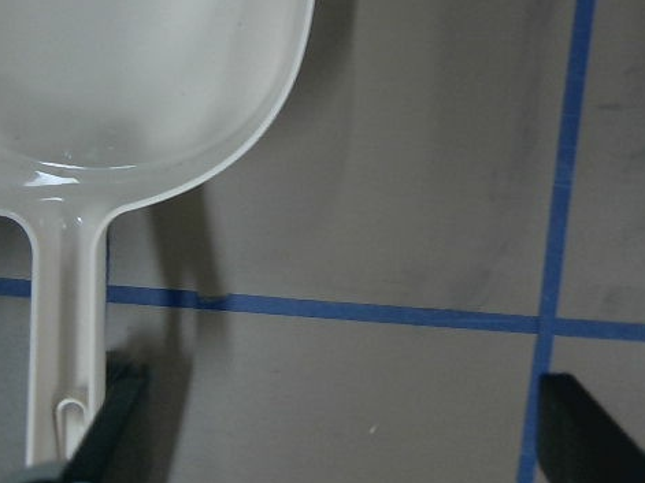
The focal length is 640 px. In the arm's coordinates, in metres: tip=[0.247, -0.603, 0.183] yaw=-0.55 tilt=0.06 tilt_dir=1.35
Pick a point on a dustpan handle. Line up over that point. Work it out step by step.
Dustpan handle: pixel (67, 298)
Going straight down, the gripper lands at: (327, 256)
Offset right in the picture: about -0.113 m
Offset up in the picture: about -0.003 m
Picture right, in the arm's axes = (cos(yaw), sin(yaw)) = (cos(-0.55), sin(-0.55)) = (0.853, -0.523)
Picture up, in the arm's axes = (-sin(yaw), cos(yaw)) = (0.523, 0.853)
Move = offset right * picture right + offset up * picture up = -0.113 * (0.853, -0.523) + (-0.003) * (0.523, 0.853) = (-0.098, 0.057) m
New position = tip + move = (0.247, -0.603) + (-0.098, 0.057) = (0.149, -0.546) m
Length of the move = sqrt((-0.098)^2 + 0.057^2) = 0.113 m
Already lined up (within 0.02 m)? 0.113 >= 0.02, so no
